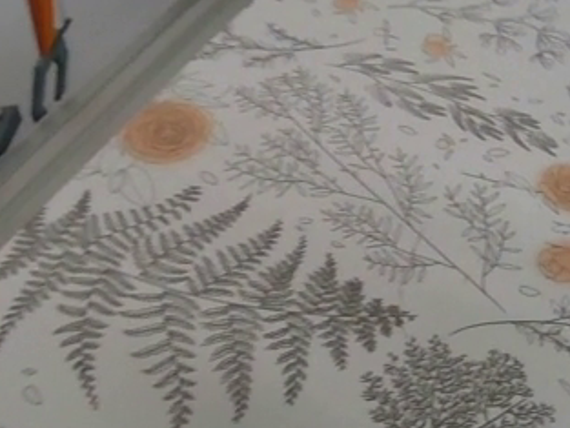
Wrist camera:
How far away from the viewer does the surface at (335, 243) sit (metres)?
Somewhere near 0.278 m.
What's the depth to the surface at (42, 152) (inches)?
Depth: 13.0 in.
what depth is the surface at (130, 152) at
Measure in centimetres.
About 31.2 cm from the camera.
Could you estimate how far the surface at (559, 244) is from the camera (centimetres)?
About 27.6 cm.
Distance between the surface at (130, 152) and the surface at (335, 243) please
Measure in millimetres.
I get 101 mm.
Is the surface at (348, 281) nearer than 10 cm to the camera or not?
No.
